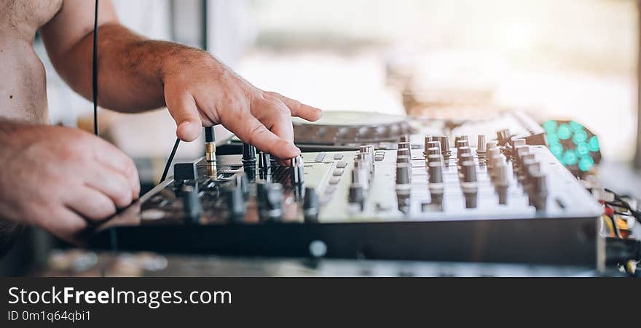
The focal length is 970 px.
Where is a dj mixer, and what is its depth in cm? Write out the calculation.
Location: (374, 206)
Opposite edges: (101, 228), (596, 202)
Apparent size = √((596 - 101)² + (228 - 202)²) = 496 px
Real size ≈ 38.0 cm
Depth = focal length × real size / apparent size = 970 × 38.0 / 496 = 74.3 cm
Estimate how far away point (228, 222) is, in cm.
72.3
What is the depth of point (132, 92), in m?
1.092
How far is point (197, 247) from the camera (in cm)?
72.1
